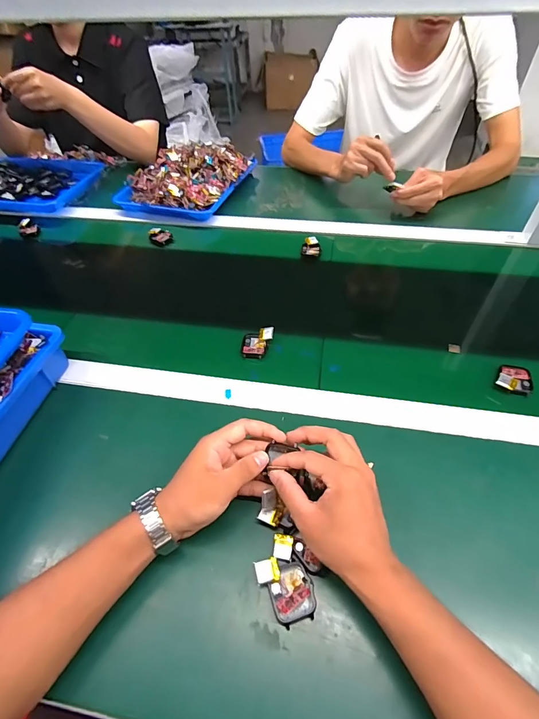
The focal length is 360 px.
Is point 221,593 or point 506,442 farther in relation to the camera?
point 506,442

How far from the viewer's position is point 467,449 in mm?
414

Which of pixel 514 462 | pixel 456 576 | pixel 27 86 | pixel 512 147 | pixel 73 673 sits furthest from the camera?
pixel 512 147

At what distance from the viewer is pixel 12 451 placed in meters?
0.431

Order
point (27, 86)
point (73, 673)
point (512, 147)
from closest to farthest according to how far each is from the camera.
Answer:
point (73, 673)
point (27, 86)
point (512, 147)

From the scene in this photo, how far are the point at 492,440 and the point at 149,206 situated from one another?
732mm

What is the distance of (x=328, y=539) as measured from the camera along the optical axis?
0.295m

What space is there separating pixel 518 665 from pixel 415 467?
17.3cm

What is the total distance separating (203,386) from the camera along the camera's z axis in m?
0.486

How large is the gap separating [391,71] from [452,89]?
5.69 inches

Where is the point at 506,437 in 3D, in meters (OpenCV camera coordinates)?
(0.276, 0.091, 0.418)

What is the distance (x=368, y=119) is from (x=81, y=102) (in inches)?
26.13

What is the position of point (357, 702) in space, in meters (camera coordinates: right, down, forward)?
(0.069, 0.270, 0.283)

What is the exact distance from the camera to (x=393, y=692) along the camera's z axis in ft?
0.931

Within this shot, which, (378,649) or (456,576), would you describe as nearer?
(378,649)

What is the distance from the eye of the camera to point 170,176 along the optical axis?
0.779 m

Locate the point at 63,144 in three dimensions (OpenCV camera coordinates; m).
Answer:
(-0.582, -0.610, 1.019)

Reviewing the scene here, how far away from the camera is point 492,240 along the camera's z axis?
2.272 feet

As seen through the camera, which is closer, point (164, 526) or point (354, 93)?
point (164, 526)

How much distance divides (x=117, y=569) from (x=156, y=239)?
592 millimetres

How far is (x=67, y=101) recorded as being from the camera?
30.36 inches

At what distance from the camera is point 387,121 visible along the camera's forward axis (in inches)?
34.67

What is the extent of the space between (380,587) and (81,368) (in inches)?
17.90
